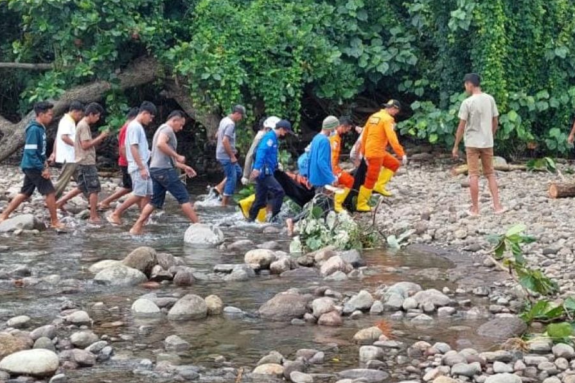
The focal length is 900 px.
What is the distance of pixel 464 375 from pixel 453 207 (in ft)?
22.5

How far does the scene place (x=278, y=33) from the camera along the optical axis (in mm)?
16640

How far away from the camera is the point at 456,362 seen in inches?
246

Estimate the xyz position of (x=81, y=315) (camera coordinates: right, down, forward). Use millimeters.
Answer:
(-1711, 1032, 7455)

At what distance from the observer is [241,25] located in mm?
16507

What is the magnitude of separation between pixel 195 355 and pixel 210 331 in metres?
0.64

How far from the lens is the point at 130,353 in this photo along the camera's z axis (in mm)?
6706

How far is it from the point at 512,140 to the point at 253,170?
694 cm

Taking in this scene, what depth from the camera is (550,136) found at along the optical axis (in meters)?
17.0

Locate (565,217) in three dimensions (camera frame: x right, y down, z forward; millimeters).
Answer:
(3506, 323, 11475)

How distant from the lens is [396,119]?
63.4 feet

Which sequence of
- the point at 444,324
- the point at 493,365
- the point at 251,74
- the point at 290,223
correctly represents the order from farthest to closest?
the point at 251,74 → the point at 290,223 → the point at 444,324 → the point at 493,365

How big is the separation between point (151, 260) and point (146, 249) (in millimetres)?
139

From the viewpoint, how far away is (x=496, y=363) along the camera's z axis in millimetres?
6217

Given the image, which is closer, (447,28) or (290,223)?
(290,223)

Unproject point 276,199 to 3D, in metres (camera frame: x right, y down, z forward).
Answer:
(-0.15, 0.11, 12.61)

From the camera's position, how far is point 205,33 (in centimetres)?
1618

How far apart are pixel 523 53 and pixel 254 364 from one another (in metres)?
12.0

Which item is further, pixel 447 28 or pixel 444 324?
pixel 447 28

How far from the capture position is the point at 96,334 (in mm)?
7139

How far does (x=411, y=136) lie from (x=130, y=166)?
28.1 feet

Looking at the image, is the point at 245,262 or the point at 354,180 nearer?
the point at 245,262

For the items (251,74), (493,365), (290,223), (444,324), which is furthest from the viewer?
(251,74)
